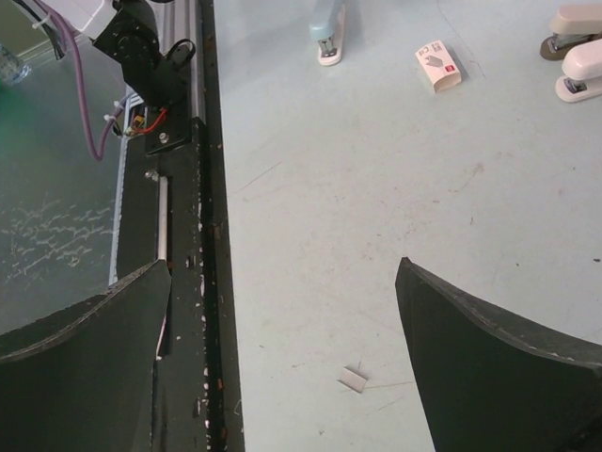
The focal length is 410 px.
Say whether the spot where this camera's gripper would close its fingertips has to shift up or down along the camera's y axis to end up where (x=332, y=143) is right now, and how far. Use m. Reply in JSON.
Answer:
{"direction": "up", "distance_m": 0.110}

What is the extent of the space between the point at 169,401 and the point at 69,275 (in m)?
0.231

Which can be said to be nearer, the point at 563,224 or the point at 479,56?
the point at 563,224

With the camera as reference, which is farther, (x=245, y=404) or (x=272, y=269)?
(x=272, y=269)

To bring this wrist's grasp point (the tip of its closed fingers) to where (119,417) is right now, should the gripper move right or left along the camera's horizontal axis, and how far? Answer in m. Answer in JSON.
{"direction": "left", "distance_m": 0.040}

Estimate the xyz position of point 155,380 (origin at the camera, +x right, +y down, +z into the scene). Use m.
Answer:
(-0.148, 0.157, 0.405)

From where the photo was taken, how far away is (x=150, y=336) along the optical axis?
0.415 ft

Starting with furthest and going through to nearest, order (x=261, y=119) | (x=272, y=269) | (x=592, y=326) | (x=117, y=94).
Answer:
1. (x=117, y=94)
2. (x=261, y=119)
3. (x=272, y=269)
4. (x=592, y=326)

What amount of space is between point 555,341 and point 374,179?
353 mm

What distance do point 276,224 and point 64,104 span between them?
50.4 centimetres

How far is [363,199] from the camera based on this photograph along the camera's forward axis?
16.54 inches

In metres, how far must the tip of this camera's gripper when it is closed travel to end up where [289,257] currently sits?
0.271

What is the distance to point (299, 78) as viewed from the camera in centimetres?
52.6

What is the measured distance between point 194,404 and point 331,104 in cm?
36.1

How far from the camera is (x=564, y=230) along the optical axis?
13.60 inches

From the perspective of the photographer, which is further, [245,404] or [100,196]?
[100,196]

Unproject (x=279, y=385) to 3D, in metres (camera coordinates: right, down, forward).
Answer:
(-0.020, 0.144, 0.366)

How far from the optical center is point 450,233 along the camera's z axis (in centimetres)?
37.6

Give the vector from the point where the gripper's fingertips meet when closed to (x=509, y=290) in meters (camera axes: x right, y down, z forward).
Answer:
(0.179, 0.036, 0.190)

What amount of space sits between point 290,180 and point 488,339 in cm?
38.8

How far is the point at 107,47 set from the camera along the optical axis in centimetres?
47.4

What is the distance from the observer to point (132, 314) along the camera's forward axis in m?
0.111

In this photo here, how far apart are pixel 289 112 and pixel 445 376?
44.3cm

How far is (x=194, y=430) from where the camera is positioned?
37.1 centimetres

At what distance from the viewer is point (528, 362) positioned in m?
0.071

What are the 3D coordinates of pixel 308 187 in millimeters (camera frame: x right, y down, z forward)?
(8, -42, 448)

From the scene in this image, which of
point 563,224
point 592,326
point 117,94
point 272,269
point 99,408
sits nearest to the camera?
point 99,408
